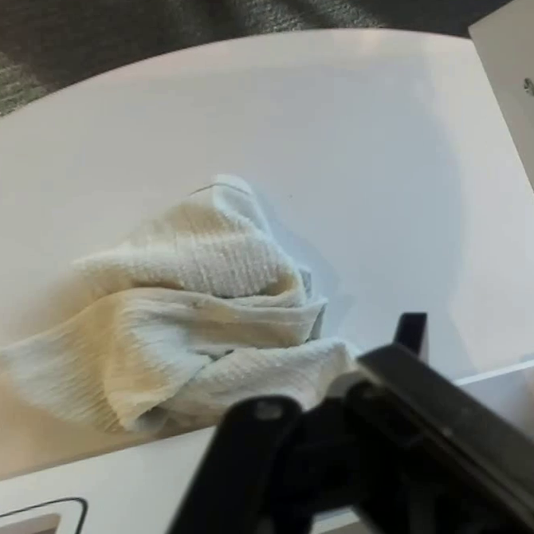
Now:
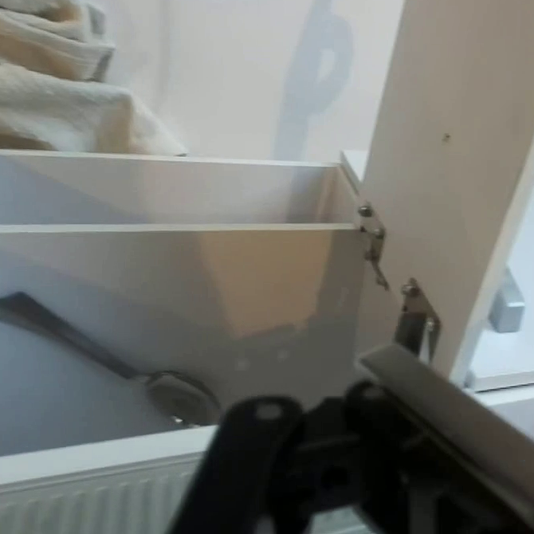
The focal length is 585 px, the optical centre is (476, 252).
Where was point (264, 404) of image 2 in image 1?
on the gripper
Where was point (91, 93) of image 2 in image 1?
[311, 352]
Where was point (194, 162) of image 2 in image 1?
hidden
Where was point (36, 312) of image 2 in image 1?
out of view
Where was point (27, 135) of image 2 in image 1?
hidden
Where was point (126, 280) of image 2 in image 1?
out of view
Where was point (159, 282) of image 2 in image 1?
out of view
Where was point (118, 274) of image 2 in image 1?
out of view
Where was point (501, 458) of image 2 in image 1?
on the gripper
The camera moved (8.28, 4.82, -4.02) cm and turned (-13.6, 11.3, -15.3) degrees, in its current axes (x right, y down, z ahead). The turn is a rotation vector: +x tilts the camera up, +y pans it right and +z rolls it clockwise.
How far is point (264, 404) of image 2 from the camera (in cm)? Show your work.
Same point in image 1: it moves with the camera, so can't triangulate
Depth ≈ 10.1 cm
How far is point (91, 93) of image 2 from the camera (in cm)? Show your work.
Same point in image 1: (311, 352)
Lens distortion: small
Corrected for the turn = (311, 352) rotated by (13.6, -11.3, 15.3) degrees = (175, 149)
Shift in x = 175 - 91 = 84 px
Pixels from centre = 175 - 476 = -301 px
Depth = (focal length × move right - pixels from centre × move ahead) / shift = (585 × 8.28 - (-301) × (-4.02)) / 84 = (4843.8 - 1210.02) / 84 = 3633.78 / 84 = 43.3 cm
